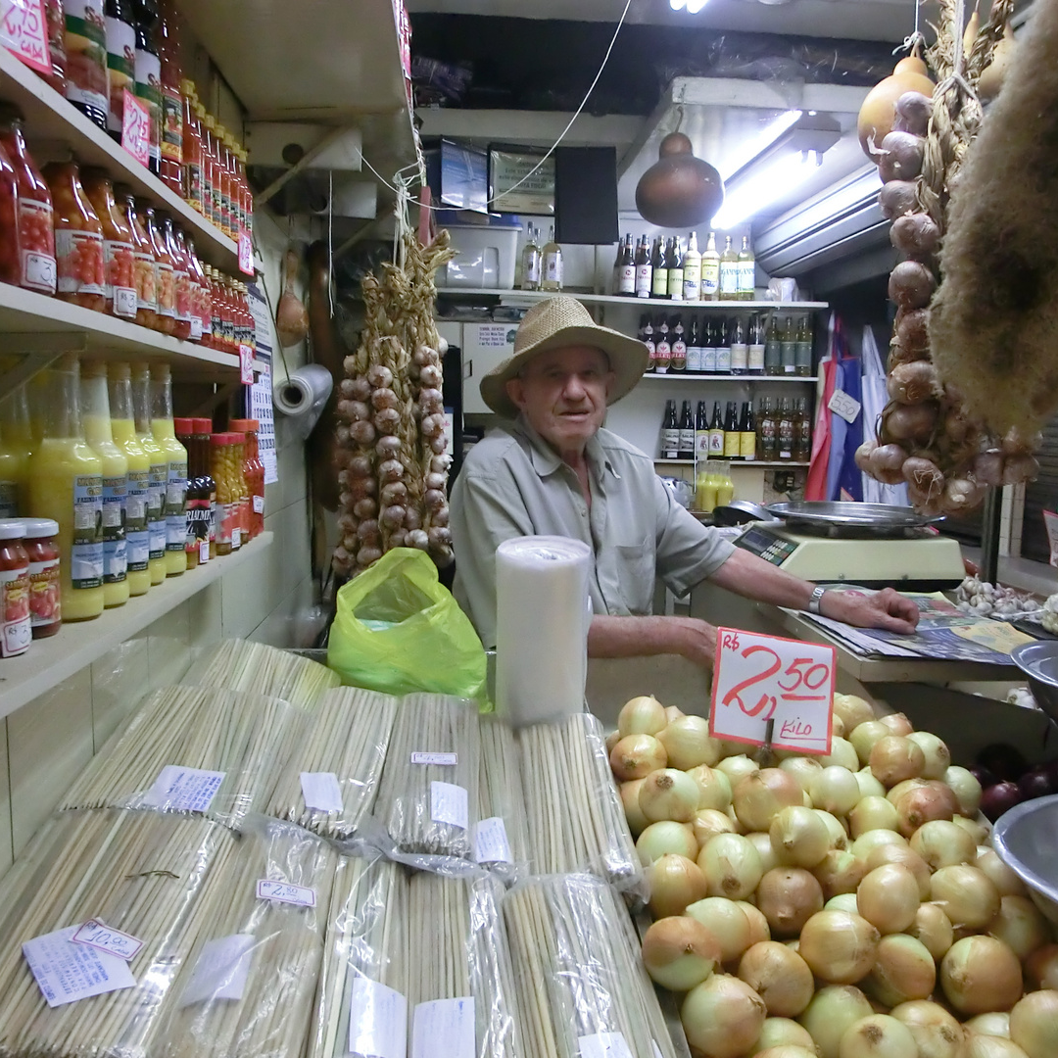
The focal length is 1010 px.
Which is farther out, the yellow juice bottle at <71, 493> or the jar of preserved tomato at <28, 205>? yellow juice bottle
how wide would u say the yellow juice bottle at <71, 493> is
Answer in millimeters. 74
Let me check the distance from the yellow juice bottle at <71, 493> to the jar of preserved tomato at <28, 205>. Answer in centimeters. 30.5
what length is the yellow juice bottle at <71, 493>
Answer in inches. 11.0
